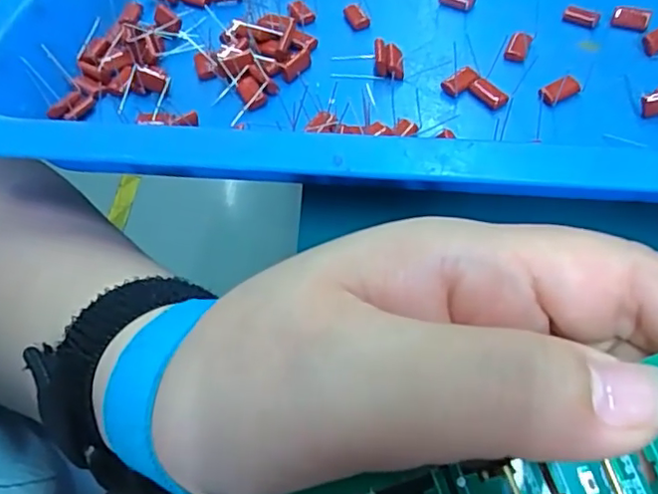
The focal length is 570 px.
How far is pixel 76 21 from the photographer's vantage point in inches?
10.45

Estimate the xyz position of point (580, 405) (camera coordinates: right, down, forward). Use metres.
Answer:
(0.041, 0.026, 0.091)

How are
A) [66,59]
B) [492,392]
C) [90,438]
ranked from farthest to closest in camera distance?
[66,59], [90,438], [492,392]

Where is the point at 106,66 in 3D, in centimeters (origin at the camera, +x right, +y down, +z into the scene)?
(-10.2, -8.3, 26.8)

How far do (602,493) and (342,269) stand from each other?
6.2cm

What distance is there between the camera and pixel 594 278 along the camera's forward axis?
108mm

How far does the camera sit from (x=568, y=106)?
23.3cm

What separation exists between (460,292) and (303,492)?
0.048 metres

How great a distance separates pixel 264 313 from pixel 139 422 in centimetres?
4.3

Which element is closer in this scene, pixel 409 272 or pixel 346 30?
pixel 409 272

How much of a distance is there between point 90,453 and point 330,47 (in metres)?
0.195

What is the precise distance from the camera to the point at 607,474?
0.101 metres

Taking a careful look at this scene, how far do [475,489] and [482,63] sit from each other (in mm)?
193

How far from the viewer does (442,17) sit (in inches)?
10.67

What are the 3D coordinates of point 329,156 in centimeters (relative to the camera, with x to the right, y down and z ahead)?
(0.0, -2.8, 17.9)

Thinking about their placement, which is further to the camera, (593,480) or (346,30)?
(346,30)

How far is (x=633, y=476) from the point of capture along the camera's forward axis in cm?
10.0

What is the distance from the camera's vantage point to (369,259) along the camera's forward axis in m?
0.110

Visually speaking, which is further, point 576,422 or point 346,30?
point 346,30

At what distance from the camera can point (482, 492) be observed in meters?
0.104

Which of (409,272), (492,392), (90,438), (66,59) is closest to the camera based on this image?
(492,392)

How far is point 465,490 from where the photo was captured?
105 millimetres

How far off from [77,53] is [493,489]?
0.831 feet
